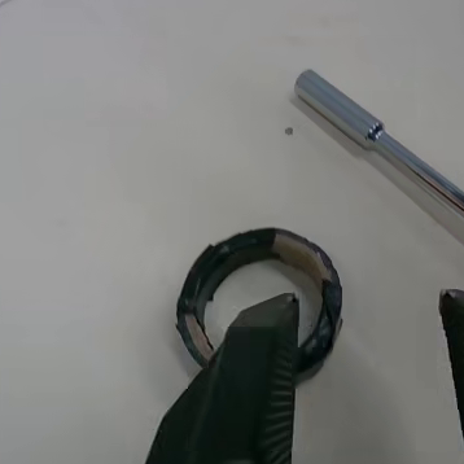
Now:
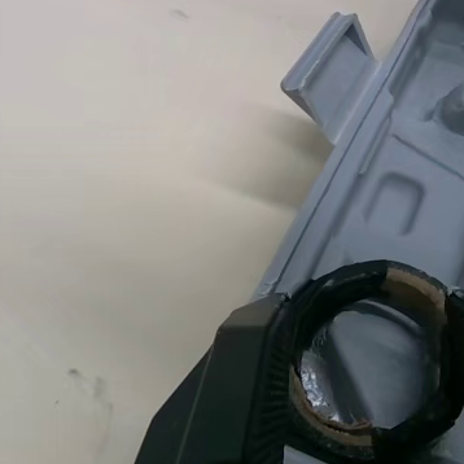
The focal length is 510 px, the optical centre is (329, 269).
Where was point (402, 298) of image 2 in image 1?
moved
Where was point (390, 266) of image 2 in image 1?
moved
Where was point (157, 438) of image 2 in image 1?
on the gripper
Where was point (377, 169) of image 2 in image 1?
out of view
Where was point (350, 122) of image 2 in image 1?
out of view
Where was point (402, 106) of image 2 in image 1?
out of view
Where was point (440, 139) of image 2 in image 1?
out of view
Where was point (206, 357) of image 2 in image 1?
on the gripper
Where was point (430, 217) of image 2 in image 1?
out of view
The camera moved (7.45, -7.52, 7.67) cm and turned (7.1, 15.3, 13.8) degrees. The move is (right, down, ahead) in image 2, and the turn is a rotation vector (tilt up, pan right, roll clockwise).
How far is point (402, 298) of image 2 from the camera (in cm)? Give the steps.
Match in image 1: it moved, so can't triangulate
Estimated depth ≈ 11.4 cm
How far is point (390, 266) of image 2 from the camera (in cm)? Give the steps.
Match in image 1: it moved, so can't triangulate
Estimated depth ≈ 11.2 cm
